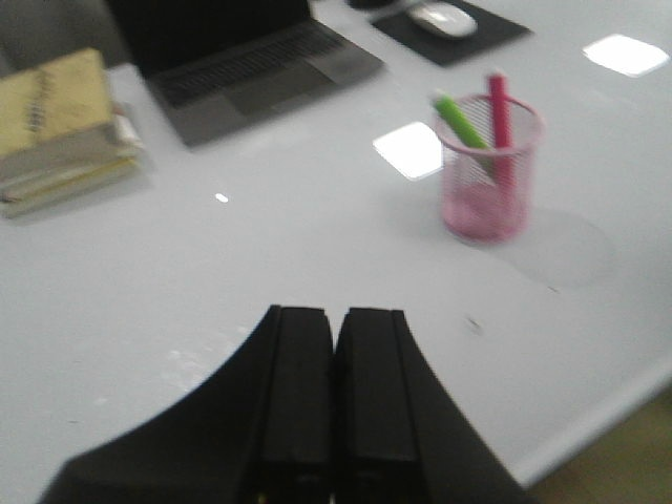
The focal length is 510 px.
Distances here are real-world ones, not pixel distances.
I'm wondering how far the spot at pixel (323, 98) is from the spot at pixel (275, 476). 65.5cm
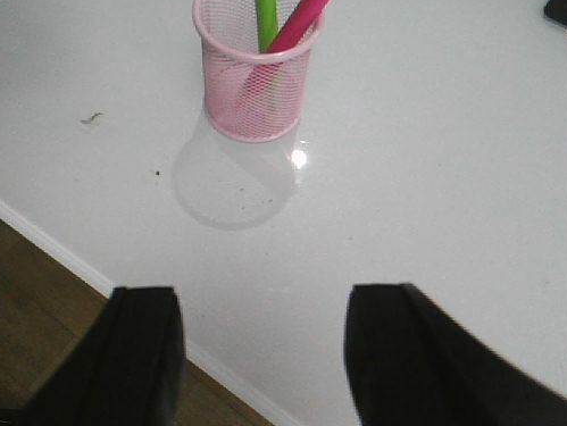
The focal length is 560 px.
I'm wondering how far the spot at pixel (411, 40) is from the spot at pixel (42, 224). 35.0cm
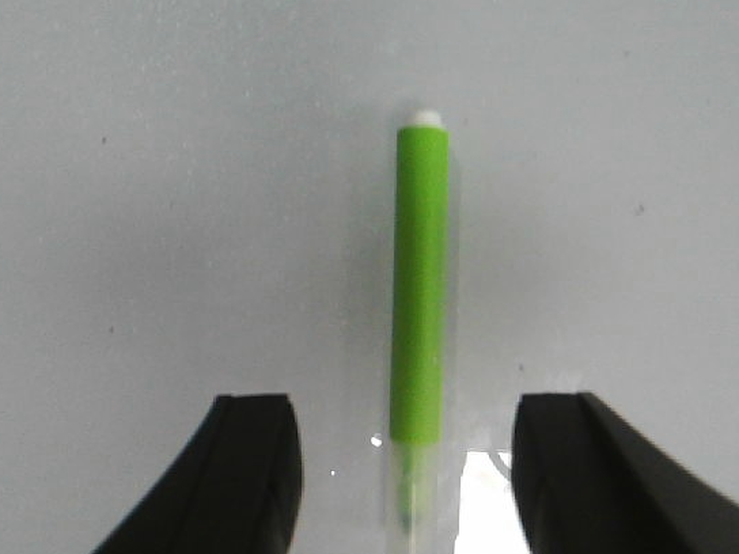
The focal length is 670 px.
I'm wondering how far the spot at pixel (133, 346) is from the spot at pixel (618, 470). 17.5cm
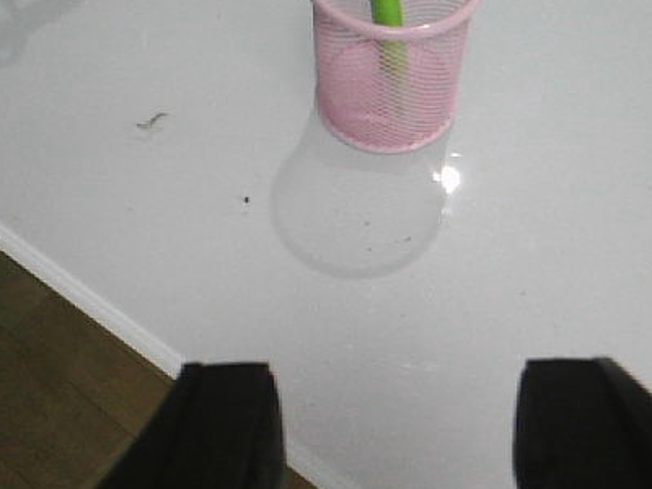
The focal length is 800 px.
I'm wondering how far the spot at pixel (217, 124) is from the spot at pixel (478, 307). 17.7cm
